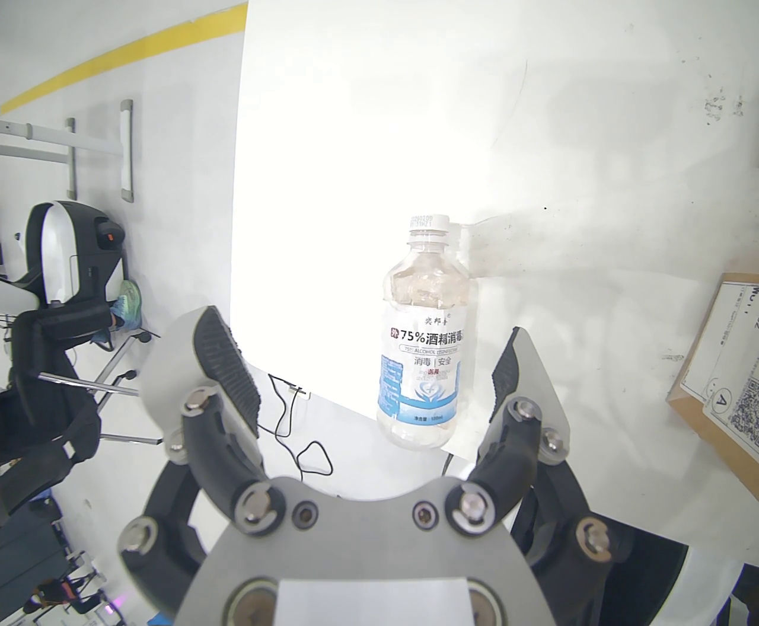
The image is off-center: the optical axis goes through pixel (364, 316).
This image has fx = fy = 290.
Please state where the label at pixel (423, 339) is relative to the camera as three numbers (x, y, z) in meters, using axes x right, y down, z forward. [0.038, 0.017, 0.202]
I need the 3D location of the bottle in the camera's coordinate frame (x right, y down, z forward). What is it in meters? [0.038, -0.018, 0.197]
